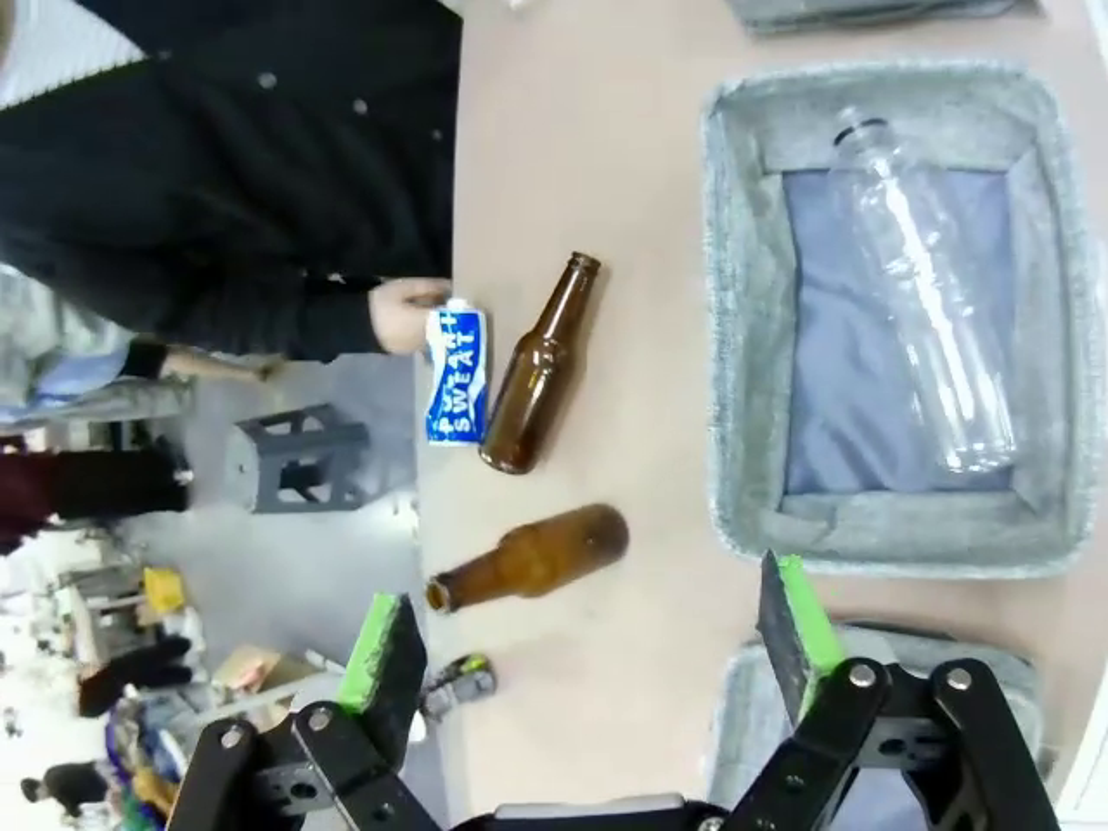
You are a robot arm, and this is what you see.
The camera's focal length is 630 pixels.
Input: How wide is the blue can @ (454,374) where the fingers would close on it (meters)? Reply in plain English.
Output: Something like 0.051 m.
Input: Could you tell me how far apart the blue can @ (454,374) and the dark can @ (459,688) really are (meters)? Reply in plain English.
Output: Roughly 0.307 m in a straight line.
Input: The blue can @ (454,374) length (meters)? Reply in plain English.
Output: Maybe 0.132 m.
